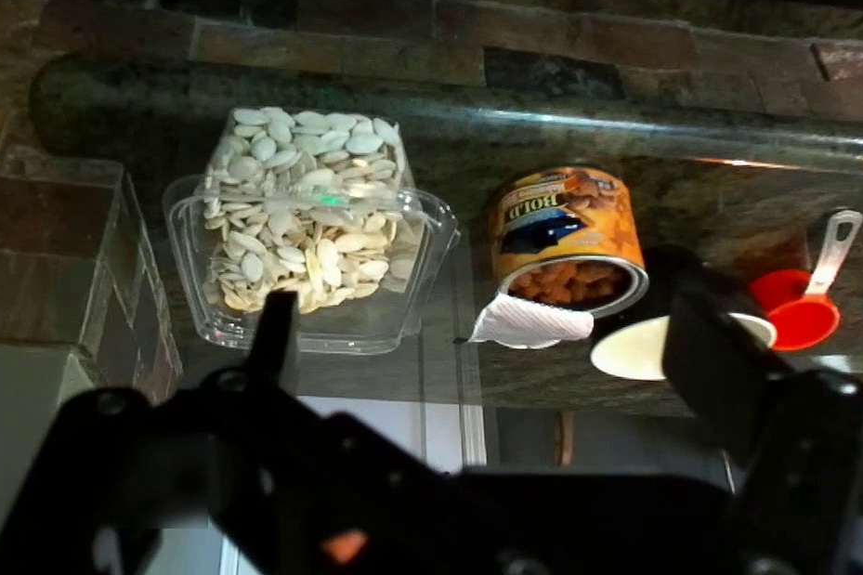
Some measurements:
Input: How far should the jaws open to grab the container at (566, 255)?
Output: Roughly 7.9 centimeters.
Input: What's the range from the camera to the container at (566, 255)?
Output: The camera is 36.3 centimeters from the container at (566, 255).
